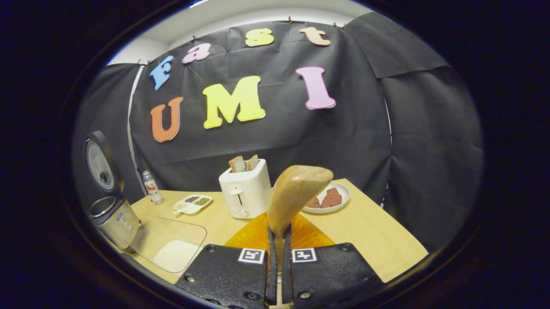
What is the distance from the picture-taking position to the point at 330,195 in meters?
0.44

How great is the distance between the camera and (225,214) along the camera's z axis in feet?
1.36

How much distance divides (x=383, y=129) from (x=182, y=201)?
1150 millimetres

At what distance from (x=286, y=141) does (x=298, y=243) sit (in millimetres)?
591

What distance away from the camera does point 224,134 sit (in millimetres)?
664

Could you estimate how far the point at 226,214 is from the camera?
411 mm

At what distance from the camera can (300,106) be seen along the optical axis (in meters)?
0.62

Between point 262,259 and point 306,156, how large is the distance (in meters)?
0.63

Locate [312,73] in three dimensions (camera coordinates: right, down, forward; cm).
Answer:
(19.4, -50.9, 58.4)

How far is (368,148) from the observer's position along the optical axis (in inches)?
25.29

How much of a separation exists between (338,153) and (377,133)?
0.984ft

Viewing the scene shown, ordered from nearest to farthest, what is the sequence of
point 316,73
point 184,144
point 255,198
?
point 255,198, point 316,73, point 184,144

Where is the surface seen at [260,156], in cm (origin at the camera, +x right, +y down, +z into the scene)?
(-7.6, -0.9, 66.5)

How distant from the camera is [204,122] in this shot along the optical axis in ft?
2.16

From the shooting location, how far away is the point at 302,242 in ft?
0.27

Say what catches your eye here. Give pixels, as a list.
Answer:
- clear dish (169, 242)

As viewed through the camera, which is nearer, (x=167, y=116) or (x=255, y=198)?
(x=255, y=198)

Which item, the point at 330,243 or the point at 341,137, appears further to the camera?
the point at 341,137
